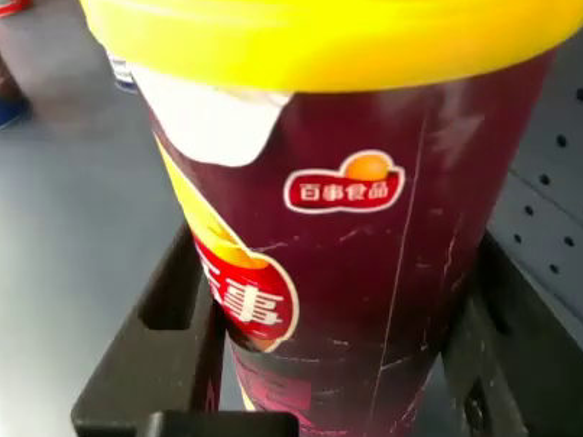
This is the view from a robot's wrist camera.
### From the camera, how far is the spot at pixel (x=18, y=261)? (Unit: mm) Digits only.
309

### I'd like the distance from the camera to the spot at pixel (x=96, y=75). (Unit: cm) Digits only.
46.0

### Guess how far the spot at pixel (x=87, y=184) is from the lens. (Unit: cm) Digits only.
35.5

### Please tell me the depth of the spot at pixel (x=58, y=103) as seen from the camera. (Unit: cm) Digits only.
42.9

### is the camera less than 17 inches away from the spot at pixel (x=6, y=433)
yes

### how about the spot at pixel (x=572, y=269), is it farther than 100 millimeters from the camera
yes

